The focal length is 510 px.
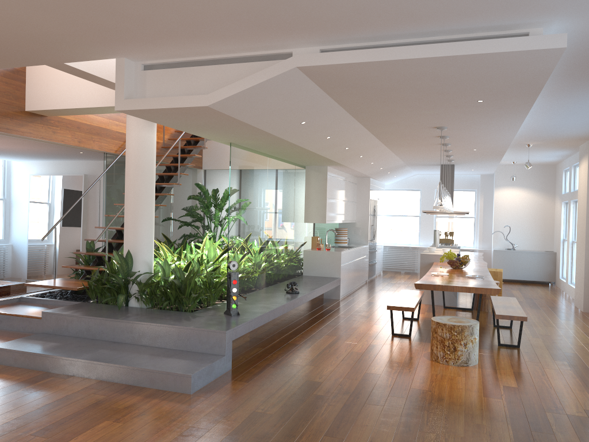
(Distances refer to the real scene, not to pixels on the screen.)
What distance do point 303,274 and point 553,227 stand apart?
6487 millimetres

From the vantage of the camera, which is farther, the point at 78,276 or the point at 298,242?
the point at 298,242

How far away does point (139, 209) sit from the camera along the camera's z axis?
561 cm

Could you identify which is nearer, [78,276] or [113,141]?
[78,276]

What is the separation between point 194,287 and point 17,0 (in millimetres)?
3237

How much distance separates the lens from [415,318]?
710cm

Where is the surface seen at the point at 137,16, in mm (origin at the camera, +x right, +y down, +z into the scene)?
(-1040, -1349, 3373)

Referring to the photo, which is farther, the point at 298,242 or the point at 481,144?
the point at 298,242

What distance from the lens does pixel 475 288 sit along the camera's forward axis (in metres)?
5.41

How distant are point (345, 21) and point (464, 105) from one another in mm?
2082

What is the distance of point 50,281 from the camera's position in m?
6.26

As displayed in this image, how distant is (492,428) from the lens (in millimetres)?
3488

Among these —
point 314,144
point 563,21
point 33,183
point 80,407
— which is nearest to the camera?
point 563,21

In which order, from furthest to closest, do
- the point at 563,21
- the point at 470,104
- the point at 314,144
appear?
the point at 314,144 > the point at 470,104 > the point at 563,21

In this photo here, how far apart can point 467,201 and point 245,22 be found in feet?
35.0

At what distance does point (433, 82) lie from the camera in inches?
163

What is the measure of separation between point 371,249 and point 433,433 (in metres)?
7.94

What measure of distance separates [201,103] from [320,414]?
2.53 metres

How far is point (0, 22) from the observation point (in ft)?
11.6

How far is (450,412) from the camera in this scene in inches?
148

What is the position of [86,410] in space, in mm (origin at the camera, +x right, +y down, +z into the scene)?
(-1475, 1345, 3619)

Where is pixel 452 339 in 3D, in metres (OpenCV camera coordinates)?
(1.53, 1.14, 4.94)

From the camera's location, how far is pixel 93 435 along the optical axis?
10.6 feet
